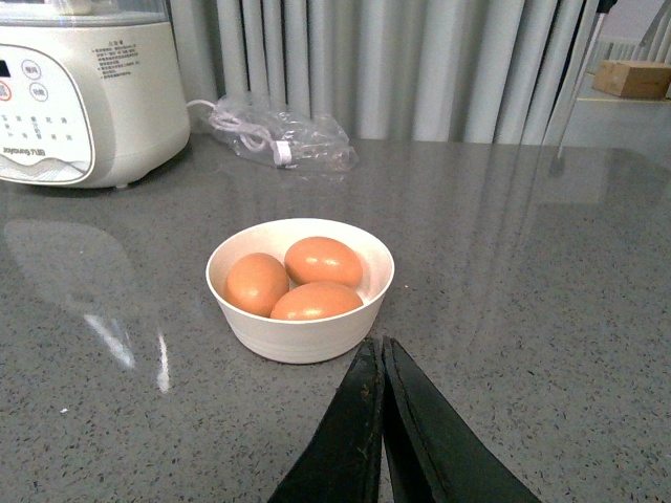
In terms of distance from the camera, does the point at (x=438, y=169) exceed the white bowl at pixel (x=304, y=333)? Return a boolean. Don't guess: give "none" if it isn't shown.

true

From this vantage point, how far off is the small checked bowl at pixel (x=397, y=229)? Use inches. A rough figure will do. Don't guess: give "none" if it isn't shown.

none

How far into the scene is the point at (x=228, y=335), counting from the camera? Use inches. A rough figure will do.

11 inches

